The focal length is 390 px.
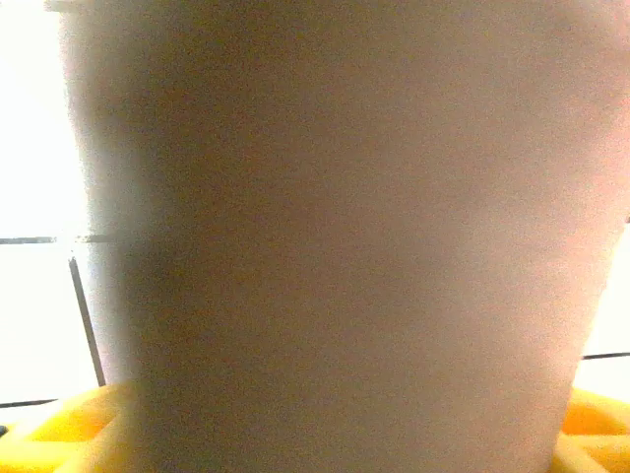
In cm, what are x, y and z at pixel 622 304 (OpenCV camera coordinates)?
(20.1, 4.1, 25.1)

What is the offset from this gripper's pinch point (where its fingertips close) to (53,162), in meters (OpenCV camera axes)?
(-0.120, -0.070, 0.081)

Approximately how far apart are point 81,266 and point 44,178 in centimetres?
4.5

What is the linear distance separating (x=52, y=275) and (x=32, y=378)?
0.068 m

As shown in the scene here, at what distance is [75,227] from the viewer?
0.611 ft

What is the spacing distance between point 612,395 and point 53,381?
373mm

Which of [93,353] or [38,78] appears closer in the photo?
[38,78]

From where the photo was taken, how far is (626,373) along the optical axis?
27.6cm

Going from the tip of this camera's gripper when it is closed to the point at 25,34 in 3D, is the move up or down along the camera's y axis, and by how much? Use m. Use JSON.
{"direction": "up", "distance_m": 0.117}

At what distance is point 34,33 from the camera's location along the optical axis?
0.155m

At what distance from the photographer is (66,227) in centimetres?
18.6

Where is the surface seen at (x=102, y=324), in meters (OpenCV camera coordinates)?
(-0.114, 0.045, 0.207)

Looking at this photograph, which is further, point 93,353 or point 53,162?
point 93,353

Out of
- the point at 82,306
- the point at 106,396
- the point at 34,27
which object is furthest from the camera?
the point at 82,306

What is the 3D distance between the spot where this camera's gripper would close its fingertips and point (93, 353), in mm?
175

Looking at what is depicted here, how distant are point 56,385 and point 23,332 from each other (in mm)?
38

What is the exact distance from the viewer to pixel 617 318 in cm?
25.5

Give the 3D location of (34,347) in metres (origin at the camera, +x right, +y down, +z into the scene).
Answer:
(-0.151, 0.057, 0.207)

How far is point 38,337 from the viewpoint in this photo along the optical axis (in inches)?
8.08

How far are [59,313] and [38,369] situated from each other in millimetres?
39

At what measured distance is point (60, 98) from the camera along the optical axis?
0.165 m

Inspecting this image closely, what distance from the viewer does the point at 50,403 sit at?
8.75 inches

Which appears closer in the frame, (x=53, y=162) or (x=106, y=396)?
(x=106, y=396)

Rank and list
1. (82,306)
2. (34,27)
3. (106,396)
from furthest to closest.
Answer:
1. (82,306)
2. (34,27)
3. (106,396)

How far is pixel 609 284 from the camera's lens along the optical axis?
0.243 m

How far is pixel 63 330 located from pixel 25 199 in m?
0.072
